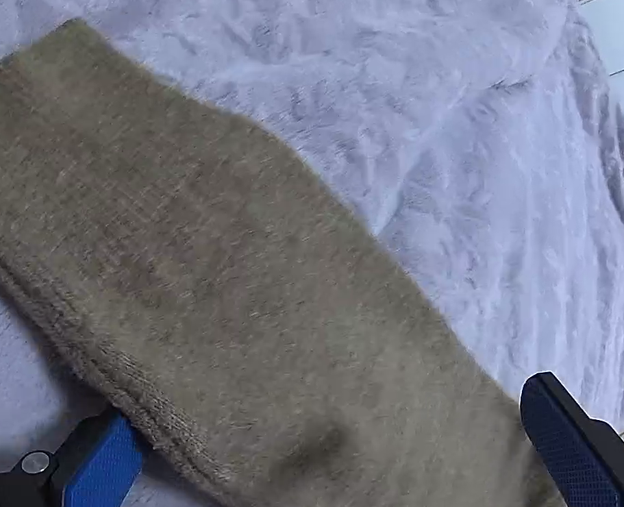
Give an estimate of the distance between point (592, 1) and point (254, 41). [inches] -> about 85.4 inches
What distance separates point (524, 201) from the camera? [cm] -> about 30.8 centimeters
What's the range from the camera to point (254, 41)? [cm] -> about 14.1 centimeters
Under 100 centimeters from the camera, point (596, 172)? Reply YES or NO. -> YES
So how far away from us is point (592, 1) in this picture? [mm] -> about 1422 millimeters
